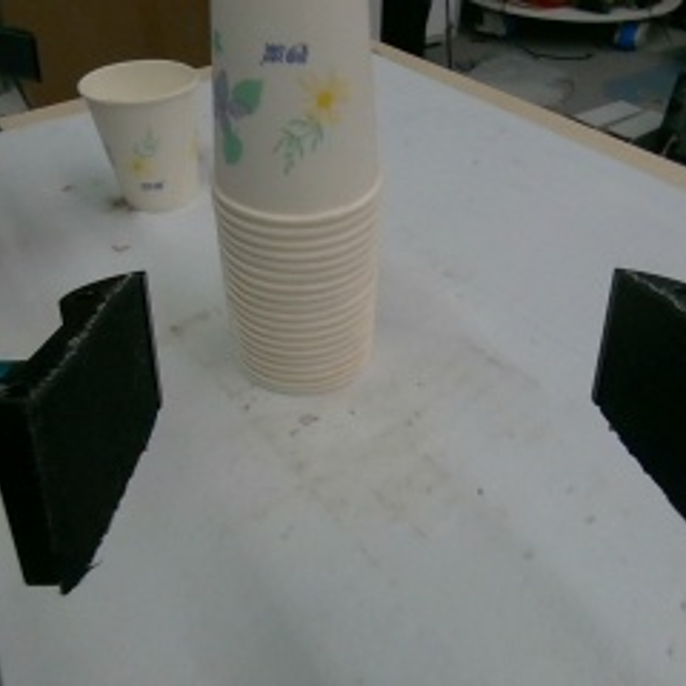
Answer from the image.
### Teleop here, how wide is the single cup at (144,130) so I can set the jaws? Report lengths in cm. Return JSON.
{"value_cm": 6.0}

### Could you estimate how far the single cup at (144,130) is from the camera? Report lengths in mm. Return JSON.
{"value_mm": 382}

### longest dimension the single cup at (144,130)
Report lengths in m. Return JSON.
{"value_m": 0.099}

